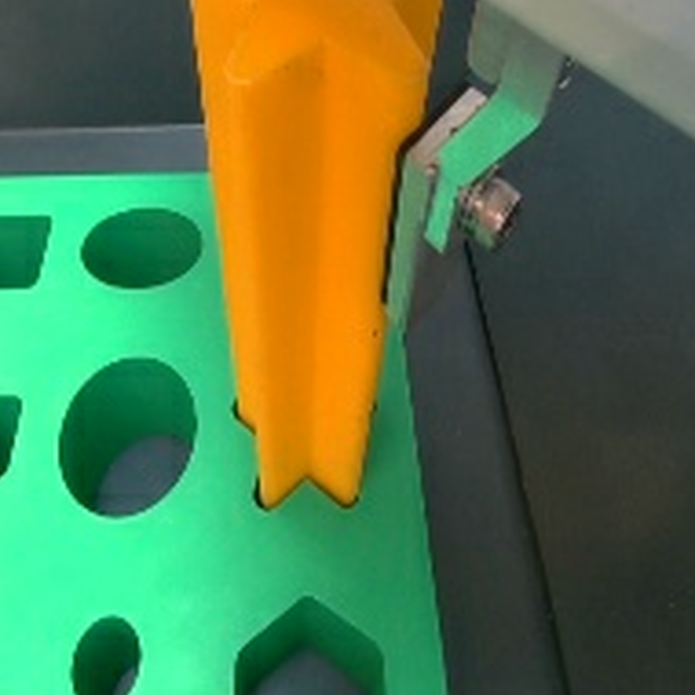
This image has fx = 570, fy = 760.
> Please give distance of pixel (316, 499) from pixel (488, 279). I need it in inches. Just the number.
6.1
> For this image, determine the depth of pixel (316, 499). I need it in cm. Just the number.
21.3
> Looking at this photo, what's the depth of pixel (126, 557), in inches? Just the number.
7.8
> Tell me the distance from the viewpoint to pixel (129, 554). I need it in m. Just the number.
0.198
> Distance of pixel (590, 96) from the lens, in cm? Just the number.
30.2
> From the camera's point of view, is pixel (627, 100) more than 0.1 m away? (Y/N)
Y
